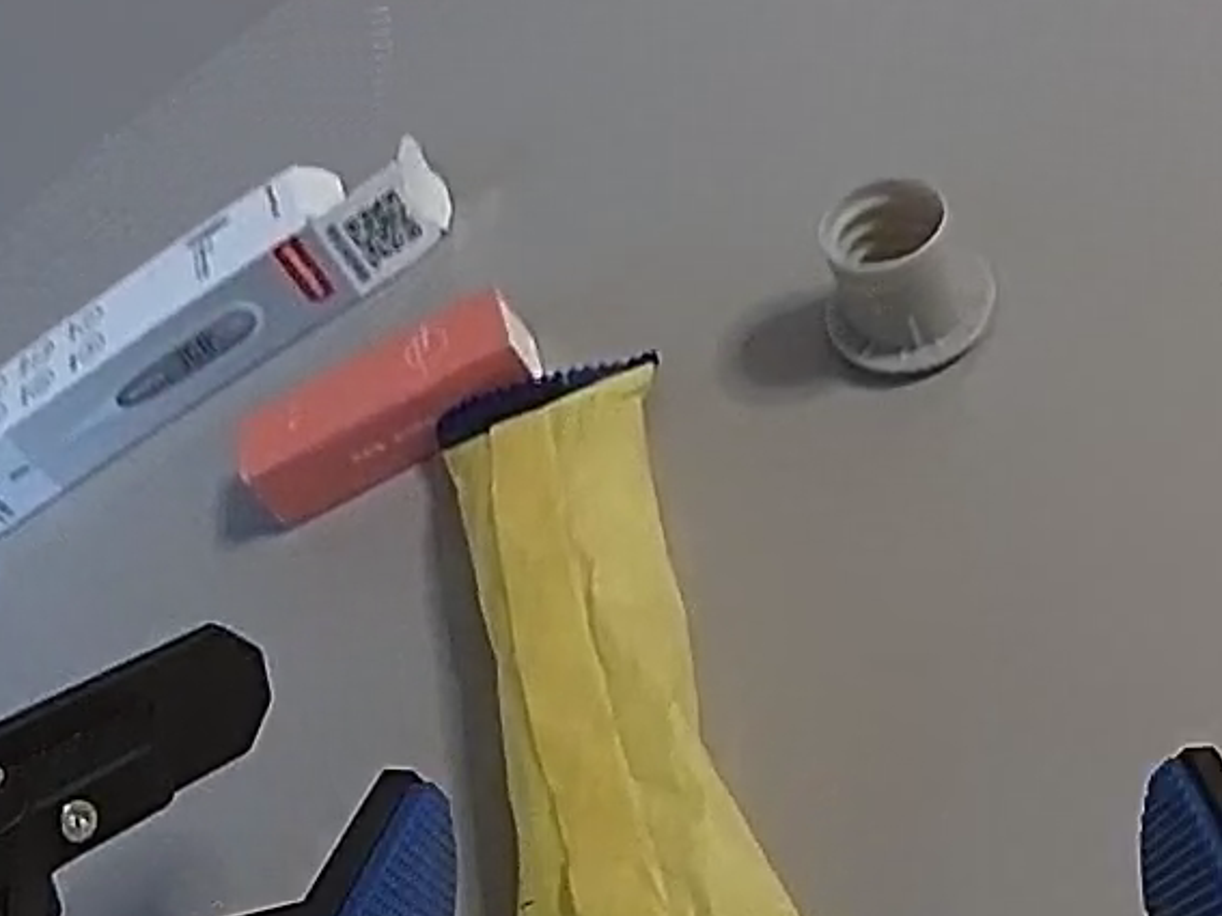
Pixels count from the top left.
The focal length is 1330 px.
[request] If each half of the frame held a separate inventory, which half's inventory, left or right, would be missing the grey screw cap near column 901, row 279?
[reply] left
[request] Scanning this image right to left, as in Arabic, would you reach the grey screw cap near column 901, row 279 after or before the centre?
[reply] before
